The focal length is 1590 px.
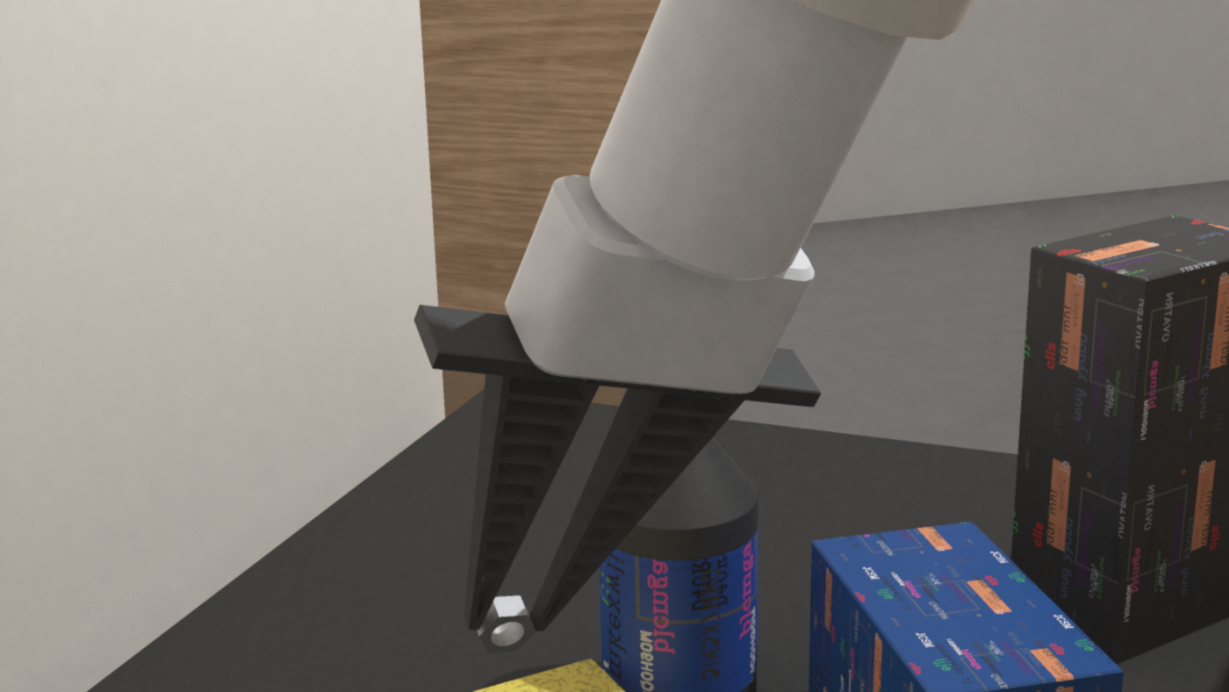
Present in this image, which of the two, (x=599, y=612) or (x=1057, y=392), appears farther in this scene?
(x=599, y=612)

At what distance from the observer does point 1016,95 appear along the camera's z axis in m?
3.841

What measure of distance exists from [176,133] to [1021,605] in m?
0.451

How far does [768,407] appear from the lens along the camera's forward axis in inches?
104.41

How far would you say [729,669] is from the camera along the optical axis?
64.4cm

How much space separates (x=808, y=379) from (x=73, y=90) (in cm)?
39.7

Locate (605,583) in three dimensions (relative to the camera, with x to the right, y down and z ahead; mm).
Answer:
(-4, 97, 646)

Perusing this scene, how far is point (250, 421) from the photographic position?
85.4cm

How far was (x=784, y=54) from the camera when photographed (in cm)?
36.2

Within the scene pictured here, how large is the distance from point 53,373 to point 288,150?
20.9 cm

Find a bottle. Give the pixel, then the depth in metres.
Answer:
(686, 587), 0.625 metres

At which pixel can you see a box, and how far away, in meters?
(1127, 432), 0.659 meters

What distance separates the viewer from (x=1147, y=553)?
0.685m

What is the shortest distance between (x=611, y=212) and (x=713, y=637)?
285mm

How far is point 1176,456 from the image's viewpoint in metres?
0.677

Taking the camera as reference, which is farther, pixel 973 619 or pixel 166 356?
pixel 166 356

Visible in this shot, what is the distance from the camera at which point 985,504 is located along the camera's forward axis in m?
0.853

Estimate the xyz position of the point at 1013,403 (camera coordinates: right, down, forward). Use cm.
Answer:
(66.4, 9.6, 264.6)
